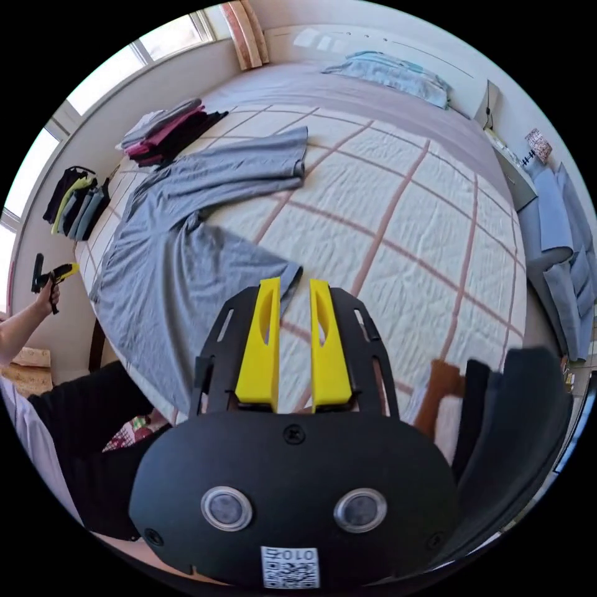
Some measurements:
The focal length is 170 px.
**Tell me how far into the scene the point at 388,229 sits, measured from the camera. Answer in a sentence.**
The point at 388,229 sits about 24.2 centimetres away.

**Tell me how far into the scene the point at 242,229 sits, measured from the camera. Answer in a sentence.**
The point at 242,229 sits about 26.8 centimetres away.

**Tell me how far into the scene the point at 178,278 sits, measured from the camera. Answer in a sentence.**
The point at 178,278 sits about 25.7 centimetres away.

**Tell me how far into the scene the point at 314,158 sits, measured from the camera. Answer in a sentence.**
The point at 314,158 sits about 28.5 centimetres away.

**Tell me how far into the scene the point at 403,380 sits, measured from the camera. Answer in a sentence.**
The point at 403,380 sits about 20.0 centimetres away.

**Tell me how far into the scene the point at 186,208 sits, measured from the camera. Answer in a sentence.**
The point at 186,208 sits about 28.2 centimetres away.

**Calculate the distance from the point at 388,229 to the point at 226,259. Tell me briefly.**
approx 26.3 centimetres

